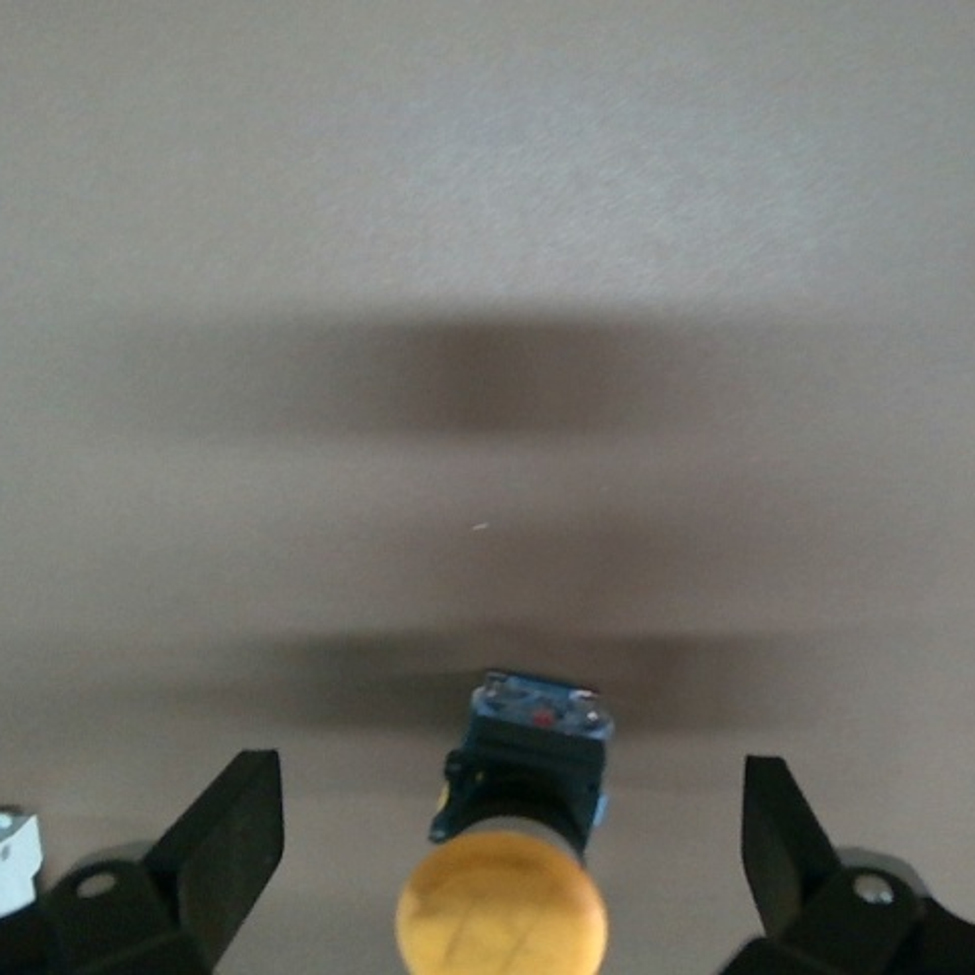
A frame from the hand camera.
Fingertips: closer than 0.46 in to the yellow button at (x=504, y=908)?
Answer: no
